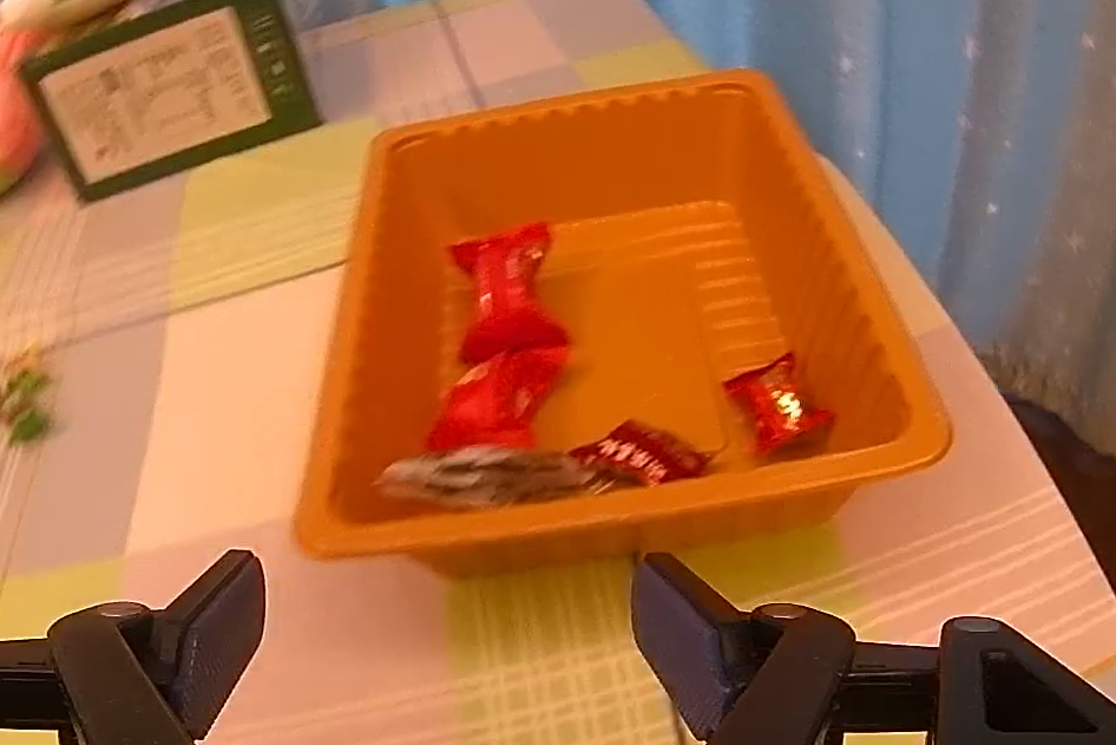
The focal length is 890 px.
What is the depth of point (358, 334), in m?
0.355
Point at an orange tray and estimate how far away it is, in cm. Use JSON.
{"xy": [702, 247], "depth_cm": 44.1}
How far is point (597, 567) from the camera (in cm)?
32.4
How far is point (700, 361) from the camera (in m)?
0.388
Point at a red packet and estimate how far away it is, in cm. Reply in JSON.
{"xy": [499, 262], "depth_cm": 41.3}
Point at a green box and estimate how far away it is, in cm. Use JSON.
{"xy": [185, 76], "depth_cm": 59.7}
